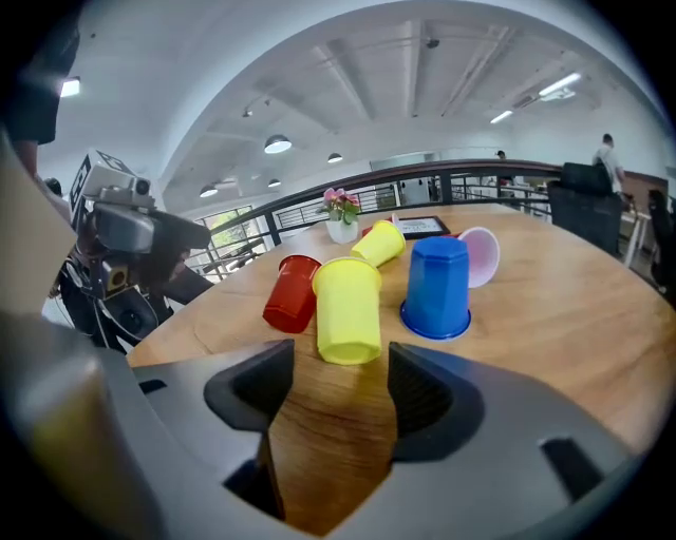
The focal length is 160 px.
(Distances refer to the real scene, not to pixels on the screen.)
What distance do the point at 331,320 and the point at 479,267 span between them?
18.9cm

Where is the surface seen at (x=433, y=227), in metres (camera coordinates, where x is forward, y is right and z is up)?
(0.386, 0.253, 0.106)

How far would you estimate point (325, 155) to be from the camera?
16.262ft

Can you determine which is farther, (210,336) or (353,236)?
(353,236)

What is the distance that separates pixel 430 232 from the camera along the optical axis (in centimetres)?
34.4

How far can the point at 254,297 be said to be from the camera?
268mm

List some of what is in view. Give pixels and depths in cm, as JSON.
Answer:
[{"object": "blue cup", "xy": [436, 286], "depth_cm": 11.7}, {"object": "fallen red cup", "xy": [293, 293], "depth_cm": 16.5}, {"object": "yellow cup", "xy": [350, 309], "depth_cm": 11.8}]

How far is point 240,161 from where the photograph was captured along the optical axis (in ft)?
13.124

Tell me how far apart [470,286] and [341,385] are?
185 mm

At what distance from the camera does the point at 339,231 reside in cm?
41.5

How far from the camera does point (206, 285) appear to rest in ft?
2.852

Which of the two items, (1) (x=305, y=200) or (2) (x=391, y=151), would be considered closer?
(1) (x=305, y=200)

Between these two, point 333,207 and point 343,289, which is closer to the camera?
point 343,289

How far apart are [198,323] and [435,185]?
241.28 inches

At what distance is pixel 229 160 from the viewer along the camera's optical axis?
3.640 meters

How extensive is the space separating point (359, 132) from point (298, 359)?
605.6 cm

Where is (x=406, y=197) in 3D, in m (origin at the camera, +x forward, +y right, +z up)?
(5.362, 2.456, 2.545)

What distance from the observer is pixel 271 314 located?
0.158m
